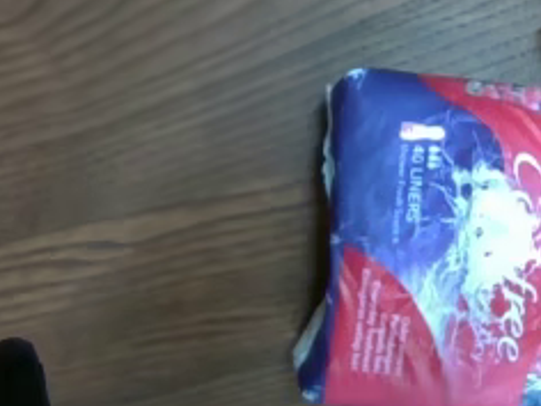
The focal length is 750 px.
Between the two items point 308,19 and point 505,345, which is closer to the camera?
point 505,345

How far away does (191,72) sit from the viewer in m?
0.351

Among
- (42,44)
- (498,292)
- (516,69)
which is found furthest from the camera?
(42,44)

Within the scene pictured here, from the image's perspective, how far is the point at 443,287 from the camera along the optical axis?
277mm

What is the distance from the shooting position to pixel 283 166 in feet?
1.136

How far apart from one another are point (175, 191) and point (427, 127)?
0.125 meters

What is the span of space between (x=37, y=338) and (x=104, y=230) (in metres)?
0.054

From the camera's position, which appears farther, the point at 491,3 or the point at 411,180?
the point at 491,3

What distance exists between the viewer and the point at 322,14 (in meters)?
0.344

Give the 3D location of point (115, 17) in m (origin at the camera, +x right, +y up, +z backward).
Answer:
(-0.070, 0.086, -0.355)

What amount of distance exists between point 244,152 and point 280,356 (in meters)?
0.093

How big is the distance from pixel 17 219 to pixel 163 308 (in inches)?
2.99

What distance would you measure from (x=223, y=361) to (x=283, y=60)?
0.450ft

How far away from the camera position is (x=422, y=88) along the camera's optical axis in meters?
0.287

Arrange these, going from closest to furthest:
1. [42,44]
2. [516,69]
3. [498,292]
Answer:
[498,292] → [516,69] → [42,44]

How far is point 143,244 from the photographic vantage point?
0.353 metres

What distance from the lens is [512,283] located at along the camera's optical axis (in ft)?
0.899

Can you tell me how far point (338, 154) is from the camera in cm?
29.2

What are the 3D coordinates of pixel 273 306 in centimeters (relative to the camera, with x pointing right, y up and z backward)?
(0.3, -4.6, -34.7)

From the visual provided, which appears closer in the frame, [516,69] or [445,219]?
[445,219]

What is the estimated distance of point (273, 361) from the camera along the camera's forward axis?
0.347 metres

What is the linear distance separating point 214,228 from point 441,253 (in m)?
0.114

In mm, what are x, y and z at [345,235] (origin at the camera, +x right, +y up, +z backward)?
(29, -12, -287)
